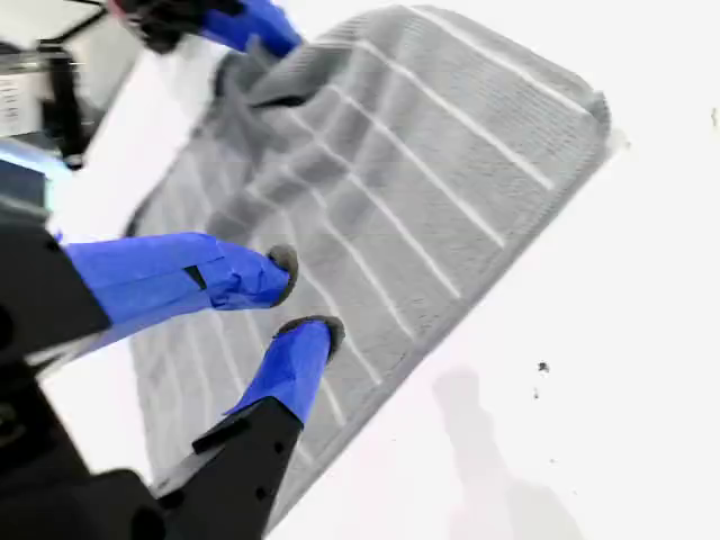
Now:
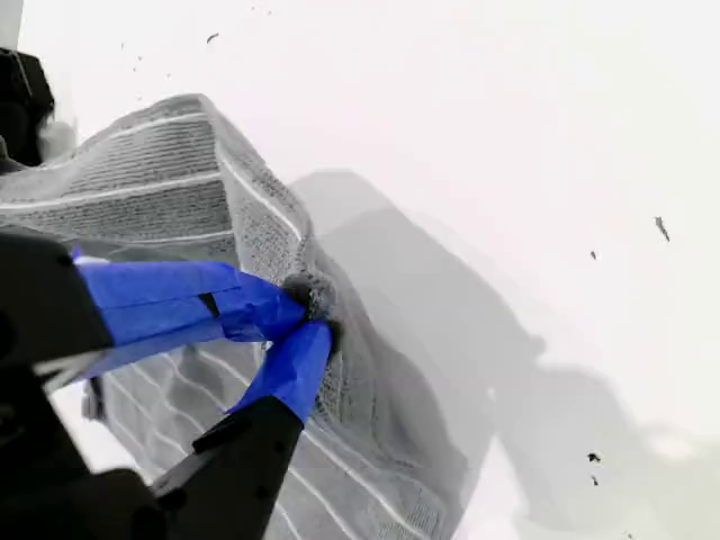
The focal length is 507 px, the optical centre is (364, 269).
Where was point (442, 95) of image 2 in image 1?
out of view
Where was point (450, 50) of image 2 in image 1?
out of view
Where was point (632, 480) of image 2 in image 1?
[579, 397]
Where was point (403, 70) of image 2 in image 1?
out of view
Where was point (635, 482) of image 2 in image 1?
[581, 398]
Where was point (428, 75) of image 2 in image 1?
out of view
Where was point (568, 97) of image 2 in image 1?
out of view
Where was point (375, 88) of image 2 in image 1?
out of view
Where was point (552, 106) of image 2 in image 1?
out of view
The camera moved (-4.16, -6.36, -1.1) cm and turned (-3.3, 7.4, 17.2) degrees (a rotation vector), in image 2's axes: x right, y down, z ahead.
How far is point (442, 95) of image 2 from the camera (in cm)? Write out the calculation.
In image 1: out of view, so can't triangulate
Estimated depth ≈ 20.4 cm
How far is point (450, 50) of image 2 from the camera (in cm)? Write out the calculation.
In image 1: out of view, so can't triangulate
Estimated depth ≈ 20.0 cm
